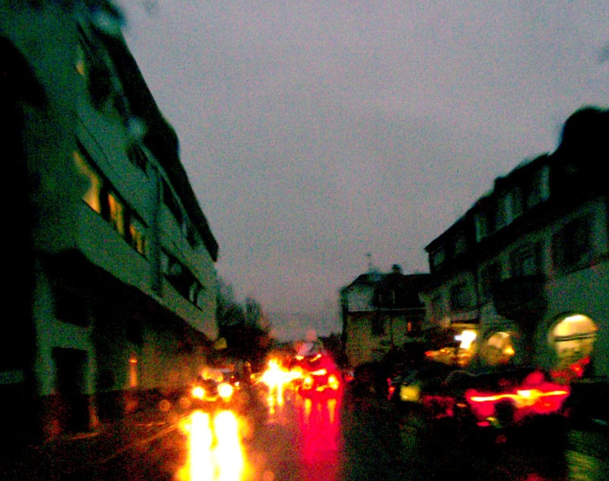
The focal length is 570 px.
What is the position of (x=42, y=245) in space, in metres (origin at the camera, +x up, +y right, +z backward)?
(-0.18, -5.83, -13.37)

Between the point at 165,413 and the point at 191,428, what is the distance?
3.22m

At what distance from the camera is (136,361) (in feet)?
70.1

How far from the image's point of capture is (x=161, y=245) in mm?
23321

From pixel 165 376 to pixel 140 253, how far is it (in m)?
8.78

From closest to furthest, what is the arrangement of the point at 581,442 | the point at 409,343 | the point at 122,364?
the point at 581,442
the point at 122,364
the point at 409,343

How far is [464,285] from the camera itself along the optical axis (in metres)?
31.7

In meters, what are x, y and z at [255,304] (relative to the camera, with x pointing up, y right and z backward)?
(-5.20, -4.07, -46.38)

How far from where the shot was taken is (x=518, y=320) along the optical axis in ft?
79.6

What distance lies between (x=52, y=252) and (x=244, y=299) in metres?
32.9

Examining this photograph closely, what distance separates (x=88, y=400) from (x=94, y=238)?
4.52m

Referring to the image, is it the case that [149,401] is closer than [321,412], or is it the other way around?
[149,401]

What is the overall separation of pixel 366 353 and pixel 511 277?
26.1 meters

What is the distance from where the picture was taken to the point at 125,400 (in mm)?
19466

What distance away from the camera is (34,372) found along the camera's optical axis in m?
12.8

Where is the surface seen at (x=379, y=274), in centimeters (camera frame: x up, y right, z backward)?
(-330, 714, -5452)

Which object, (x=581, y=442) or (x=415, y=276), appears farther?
(x=415, y=276)

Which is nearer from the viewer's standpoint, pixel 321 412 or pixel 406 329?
pixel 321 412

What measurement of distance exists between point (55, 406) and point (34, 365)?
1138 mm

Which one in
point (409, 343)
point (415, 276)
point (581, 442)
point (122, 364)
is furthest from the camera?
point (415, 276)

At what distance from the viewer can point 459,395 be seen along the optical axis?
32.3 ft

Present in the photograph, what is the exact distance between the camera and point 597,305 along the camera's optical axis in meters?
18.4

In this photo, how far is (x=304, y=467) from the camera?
8.12 meters
